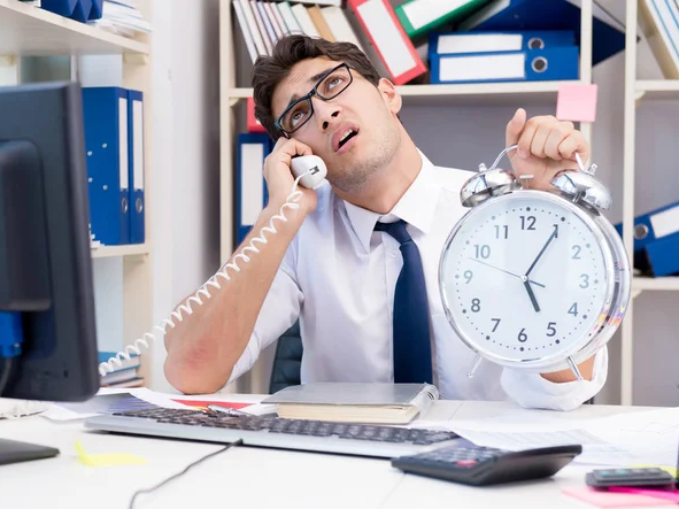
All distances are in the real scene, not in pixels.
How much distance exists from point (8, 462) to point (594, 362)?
36.7 inches

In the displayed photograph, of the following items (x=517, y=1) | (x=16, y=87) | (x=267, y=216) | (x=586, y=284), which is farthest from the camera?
(x=517, y=1)

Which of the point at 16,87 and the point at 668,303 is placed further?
the point at 668,303

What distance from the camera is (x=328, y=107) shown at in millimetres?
1866

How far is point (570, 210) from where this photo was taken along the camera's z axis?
1.22m

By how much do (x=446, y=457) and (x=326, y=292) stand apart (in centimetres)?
91

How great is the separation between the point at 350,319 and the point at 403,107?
1214mm

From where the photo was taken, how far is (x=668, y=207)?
240cm

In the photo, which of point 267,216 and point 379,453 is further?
point 267,216

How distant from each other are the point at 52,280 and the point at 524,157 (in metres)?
0.79

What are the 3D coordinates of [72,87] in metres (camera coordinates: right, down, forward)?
(-0.31, -0.19, 0.98)

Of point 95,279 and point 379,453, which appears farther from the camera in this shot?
point 95,279

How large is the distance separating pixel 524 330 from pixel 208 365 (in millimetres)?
666

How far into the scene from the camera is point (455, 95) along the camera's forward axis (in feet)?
8.39

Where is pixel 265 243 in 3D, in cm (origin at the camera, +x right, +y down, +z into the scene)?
(-15, -2, 168)

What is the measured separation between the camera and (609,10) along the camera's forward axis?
2695 millimetres

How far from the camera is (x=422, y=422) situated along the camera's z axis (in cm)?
128

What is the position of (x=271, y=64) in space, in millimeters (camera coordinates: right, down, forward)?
(-156, -437, 1949)

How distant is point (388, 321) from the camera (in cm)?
183

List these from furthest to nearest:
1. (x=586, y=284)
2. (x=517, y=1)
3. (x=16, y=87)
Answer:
(x=517, y=1) → (x=586, y=284) → (x=16, y=87)

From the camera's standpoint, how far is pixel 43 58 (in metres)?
2.38

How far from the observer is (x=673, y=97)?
2.58 m

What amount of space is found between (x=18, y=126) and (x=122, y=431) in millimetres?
464
